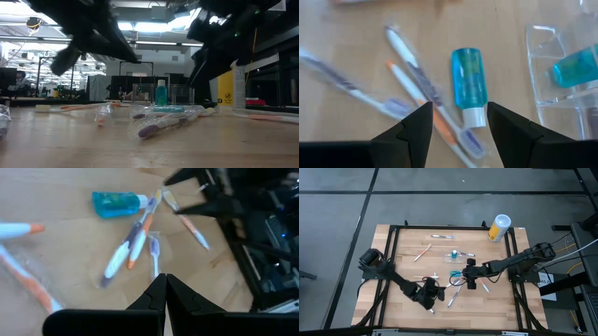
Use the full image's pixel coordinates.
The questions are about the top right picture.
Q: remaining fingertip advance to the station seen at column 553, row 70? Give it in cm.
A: 9.7 cm
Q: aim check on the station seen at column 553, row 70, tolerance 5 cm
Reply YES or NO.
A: NO
